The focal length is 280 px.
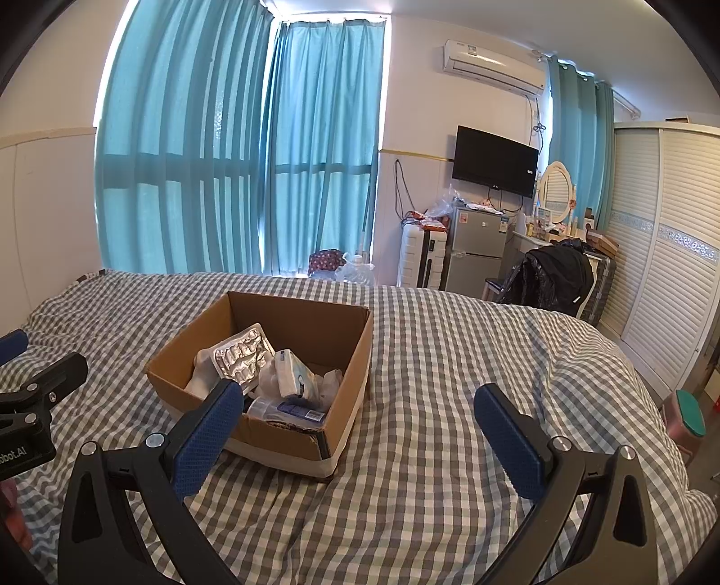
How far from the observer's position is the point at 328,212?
220.6cm

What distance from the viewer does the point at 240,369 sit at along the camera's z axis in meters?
0.300

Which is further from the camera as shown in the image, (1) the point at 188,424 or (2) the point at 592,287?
(2) the point at 592,287

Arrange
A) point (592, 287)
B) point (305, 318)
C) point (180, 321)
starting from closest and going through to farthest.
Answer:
point (305, 318) → point (180, 321) → point (592, 287)

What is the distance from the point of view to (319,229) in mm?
2239

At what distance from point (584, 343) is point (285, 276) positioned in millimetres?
2241

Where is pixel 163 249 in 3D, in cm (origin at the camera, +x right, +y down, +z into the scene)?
(-87.3, -23.3, 99.4)

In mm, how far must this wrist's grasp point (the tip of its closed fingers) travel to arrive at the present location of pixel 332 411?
97

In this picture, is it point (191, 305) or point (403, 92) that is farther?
point (403, 92)

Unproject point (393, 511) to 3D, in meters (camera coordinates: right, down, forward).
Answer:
(0.032, 0.195, 0.203)

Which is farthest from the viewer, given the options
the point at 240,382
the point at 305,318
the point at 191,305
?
the point at 191,305

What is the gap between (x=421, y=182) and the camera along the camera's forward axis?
6.353ft

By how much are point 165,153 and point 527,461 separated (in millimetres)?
1383

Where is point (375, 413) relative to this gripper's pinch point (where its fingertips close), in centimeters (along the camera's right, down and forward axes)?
(1.8, 9.7, 18.4)

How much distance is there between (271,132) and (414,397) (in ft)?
7.329

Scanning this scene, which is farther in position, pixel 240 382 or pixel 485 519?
pixel 240 382

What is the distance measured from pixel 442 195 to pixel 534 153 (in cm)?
90.5

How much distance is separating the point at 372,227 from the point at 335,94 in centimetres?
116.8

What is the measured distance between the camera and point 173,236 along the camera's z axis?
1047mm

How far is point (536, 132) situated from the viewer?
1619 millimetres

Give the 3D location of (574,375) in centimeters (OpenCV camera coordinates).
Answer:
(32.5, 11.2, 31.5)

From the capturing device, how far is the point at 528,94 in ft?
4.837

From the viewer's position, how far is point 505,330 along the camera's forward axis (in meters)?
0.506

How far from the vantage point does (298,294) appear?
0.557 m

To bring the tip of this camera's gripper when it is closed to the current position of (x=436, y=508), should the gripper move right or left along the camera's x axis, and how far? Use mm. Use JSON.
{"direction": "right", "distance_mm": 71}

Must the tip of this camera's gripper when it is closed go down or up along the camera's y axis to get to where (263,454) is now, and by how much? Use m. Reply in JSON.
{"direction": "down", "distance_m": 0.109}

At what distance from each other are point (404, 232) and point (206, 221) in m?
1.260
